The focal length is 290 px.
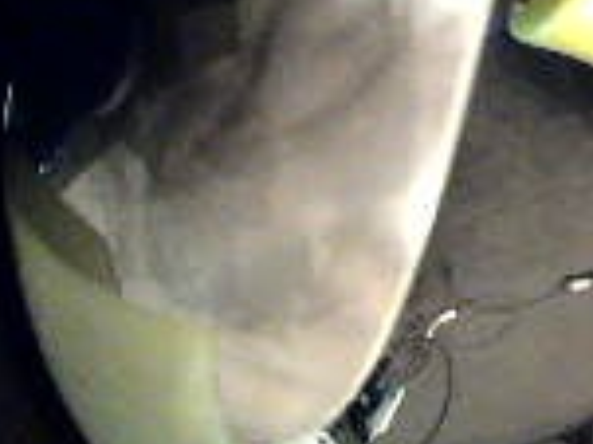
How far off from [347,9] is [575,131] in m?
0.936

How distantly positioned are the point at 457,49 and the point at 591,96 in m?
0.914

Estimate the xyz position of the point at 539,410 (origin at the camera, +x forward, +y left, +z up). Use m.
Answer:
(1.472, -1.292, -1.423)

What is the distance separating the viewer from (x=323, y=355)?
167 mm

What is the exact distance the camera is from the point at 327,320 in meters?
0.150

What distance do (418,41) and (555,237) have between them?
43.25 inches

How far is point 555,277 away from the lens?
87.4 cm

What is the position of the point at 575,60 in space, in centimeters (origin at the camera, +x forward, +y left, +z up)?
(48.0, -69.6, 45.2)

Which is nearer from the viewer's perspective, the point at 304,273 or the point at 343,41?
the point at 343,41

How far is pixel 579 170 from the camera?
631 millimetres

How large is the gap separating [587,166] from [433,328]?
0.901 metres

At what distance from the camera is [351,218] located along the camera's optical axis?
11.7 centimetres

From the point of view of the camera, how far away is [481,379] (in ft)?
4.360

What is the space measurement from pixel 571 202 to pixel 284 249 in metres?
1.034

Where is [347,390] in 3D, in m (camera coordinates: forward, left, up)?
(0.184, -0.017, -0.100)

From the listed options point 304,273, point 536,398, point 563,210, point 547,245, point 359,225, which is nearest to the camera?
point 359,225

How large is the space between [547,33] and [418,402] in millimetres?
1844

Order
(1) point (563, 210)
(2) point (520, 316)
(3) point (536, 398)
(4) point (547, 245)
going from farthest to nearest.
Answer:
(3) point (536, 398) → (2) point (520, 316) → (4) point (547, 245) → (1) point (563, 210)

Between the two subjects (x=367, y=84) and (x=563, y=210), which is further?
(x=563, y=210)

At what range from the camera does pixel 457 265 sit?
0.974 metres

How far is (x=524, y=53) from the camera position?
0.547 metres

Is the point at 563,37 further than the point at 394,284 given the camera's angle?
Yes

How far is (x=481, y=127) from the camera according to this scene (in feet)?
2.310
